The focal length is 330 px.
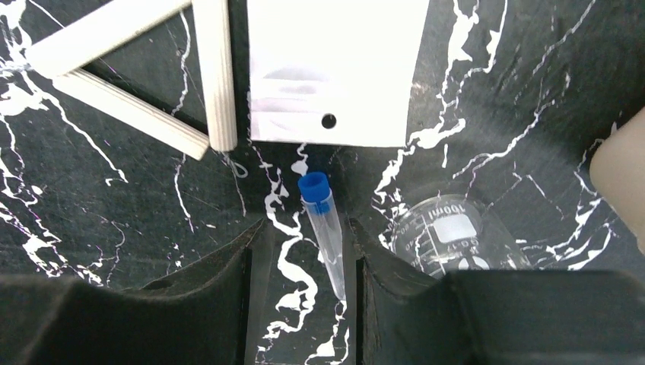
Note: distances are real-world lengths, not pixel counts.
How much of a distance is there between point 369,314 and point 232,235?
0.375ft

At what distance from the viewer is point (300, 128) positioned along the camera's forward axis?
0.414 feet

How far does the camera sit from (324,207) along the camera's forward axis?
144 mm

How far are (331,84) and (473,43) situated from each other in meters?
0.052

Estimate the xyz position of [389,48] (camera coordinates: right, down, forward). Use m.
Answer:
(0.023, -0.047, 0.113)

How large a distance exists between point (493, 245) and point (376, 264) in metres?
0.062

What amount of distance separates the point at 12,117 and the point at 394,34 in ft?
0.496

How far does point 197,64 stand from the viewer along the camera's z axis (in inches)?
4.69

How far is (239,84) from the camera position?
0.124m

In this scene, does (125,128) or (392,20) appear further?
(125,128)

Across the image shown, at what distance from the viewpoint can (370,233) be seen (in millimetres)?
170

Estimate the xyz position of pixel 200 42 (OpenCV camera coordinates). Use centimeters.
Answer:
(-4.1, -4.7, 10.8)

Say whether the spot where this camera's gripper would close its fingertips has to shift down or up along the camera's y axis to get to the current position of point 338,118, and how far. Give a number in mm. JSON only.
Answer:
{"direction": "up", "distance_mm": 43}

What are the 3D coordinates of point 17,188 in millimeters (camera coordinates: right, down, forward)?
(-141, 1, 151)

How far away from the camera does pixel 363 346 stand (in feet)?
0.267

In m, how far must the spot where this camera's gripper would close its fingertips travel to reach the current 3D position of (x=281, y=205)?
0.017

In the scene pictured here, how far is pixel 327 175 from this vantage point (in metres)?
0.148

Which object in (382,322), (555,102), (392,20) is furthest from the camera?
(555,102)

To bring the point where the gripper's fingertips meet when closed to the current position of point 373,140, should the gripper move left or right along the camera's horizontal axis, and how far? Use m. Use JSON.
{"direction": "right", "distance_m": 0.027}

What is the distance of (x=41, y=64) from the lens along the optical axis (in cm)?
10.3

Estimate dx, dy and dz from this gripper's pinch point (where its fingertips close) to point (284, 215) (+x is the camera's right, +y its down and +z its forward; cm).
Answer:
(-1.1, -0.3, 1.3)

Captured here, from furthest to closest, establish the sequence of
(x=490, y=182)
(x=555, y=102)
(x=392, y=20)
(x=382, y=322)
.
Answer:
(x=490, y=182)
(x=555, y=102)
(x=392, y=20)
(x=382, y=322)

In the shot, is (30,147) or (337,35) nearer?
(337,35)

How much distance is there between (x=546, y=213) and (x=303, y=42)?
143mm

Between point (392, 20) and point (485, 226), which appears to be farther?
point (485, 226)

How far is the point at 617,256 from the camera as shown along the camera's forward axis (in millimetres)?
183

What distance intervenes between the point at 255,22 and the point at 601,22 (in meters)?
0.119
